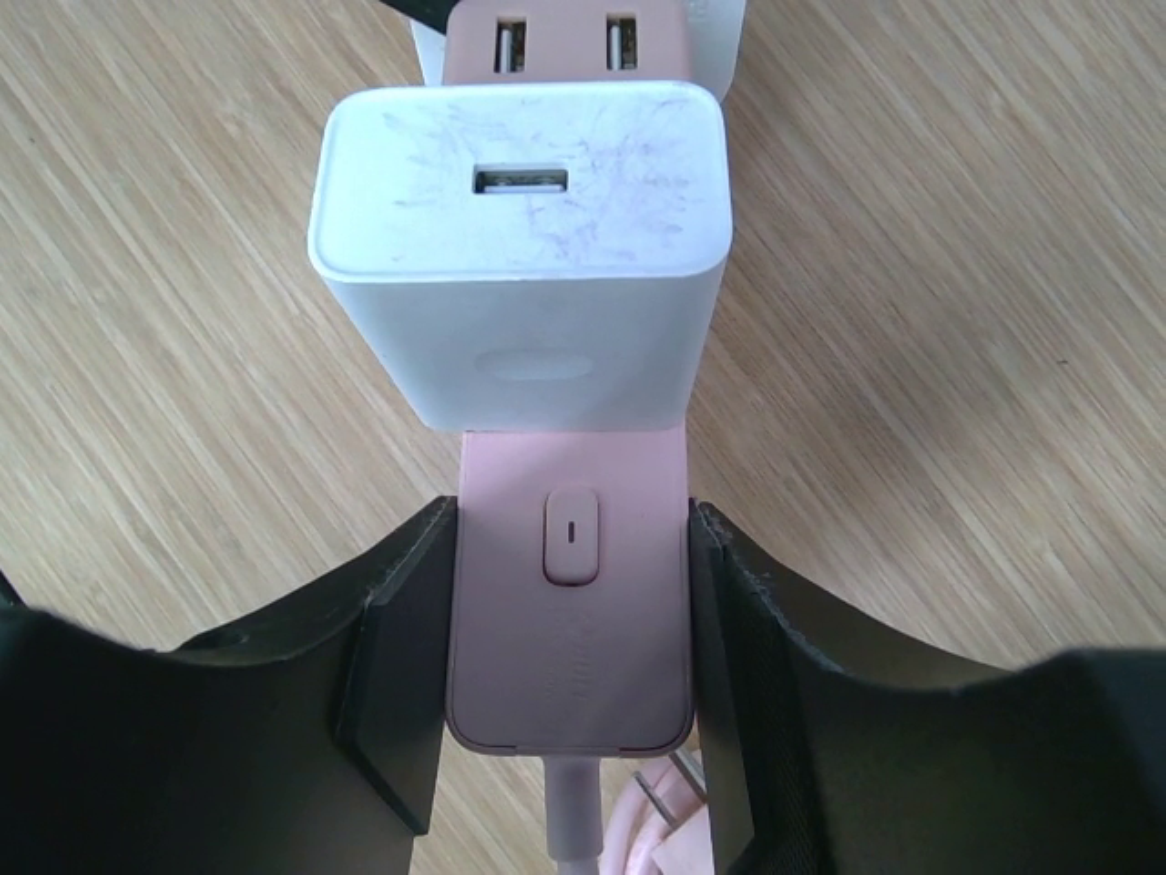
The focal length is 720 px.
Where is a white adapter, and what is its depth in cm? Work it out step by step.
Pixel: (520, 241)
Opposite edges: (310, 257), (726, 257)
Size in pixels = 726 - 310 = 416 px
Real size: about 5.2 cm
Depth = focal length * real size / size in pixels = 720 * 5.2 / 416 = 9.0 cm
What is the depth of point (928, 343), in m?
0.204
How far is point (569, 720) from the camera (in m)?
0.122
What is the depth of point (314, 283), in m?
0.238
